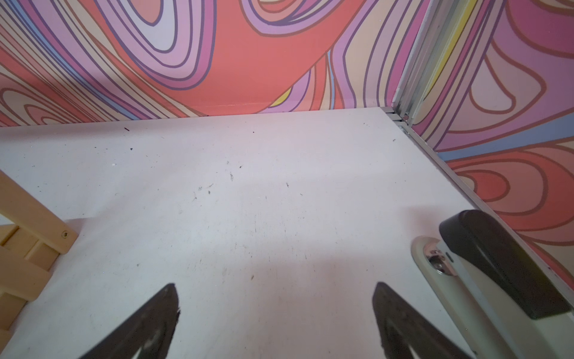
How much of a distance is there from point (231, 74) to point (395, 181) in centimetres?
32.3

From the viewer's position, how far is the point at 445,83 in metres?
0.337

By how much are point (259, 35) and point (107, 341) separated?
1.303 ft

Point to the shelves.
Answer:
(27, 230)

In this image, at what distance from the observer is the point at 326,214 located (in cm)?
22.5

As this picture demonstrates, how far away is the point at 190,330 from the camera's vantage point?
0.503 feet

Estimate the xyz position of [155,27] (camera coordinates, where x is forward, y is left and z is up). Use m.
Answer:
(0.328, 0.199, 0.231)

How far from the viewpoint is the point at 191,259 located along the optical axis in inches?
7.54

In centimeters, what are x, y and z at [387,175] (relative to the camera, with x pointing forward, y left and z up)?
(26.8, -14.8, 0.5)

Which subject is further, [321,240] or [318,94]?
[318,94]

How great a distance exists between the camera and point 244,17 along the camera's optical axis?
329mm

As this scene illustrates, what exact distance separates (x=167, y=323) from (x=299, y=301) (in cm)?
11.0

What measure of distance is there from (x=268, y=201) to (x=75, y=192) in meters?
0.248

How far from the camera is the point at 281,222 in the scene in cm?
21.9

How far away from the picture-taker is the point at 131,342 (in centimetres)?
6.6

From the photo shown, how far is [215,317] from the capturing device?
0.522 feet

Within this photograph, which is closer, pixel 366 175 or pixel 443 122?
pixel 366 175

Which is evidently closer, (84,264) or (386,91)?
(84,264)

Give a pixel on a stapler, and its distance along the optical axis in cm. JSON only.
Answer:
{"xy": [484, 273], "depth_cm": 13.5}
